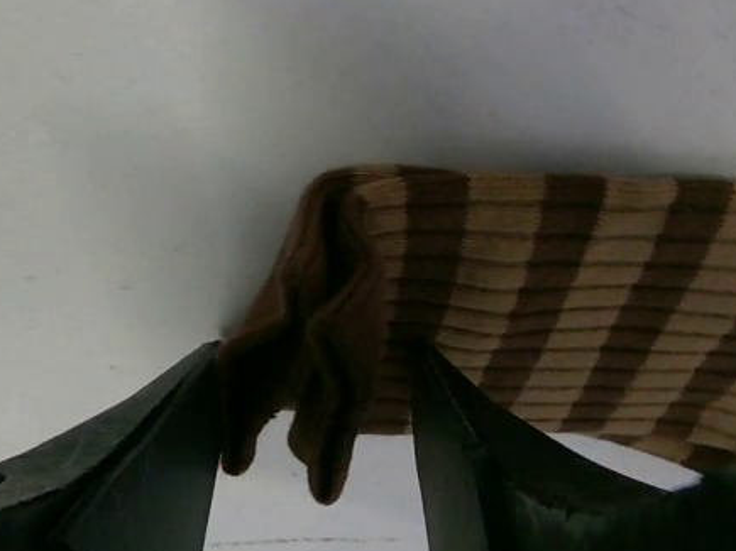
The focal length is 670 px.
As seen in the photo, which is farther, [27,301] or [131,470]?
[27,301]

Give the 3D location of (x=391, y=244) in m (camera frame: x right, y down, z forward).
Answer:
(0.004, -0.006, 0.122)

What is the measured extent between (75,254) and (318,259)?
0.174ft

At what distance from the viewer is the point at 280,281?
0.12m

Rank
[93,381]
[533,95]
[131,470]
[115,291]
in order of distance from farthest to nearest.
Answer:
[93,381] > [115,291] > [533,95] > [131,470]

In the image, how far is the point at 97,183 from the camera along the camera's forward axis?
0.393 ft

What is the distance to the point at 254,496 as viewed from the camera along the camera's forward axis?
203 millimetres

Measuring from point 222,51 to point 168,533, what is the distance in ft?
0.25

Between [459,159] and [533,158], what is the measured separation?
0.01 metres

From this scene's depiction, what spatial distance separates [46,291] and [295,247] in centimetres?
6.1

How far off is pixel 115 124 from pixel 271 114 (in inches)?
1.06

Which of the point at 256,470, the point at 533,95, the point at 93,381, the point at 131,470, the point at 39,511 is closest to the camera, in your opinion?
the point at 39,511

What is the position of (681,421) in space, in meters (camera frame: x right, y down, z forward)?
(0.079, 0.037, 0.170)

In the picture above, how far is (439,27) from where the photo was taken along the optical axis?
103 mm

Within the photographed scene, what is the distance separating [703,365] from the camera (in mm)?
154

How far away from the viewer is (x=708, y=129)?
0.390ft

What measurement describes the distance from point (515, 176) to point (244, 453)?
3.34 inches

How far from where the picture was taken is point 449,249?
12.4 centimetres

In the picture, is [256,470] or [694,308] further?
[256,470]

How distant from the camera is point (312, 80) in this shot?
0.11 metres

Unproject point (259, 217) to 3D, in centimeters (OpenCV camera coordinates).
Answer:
(-2.1, -1.1, 12.7)

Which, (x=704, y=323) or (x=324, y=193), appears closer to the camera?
(x=324, y=193)

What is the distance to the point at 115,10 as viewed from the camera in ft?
0.32
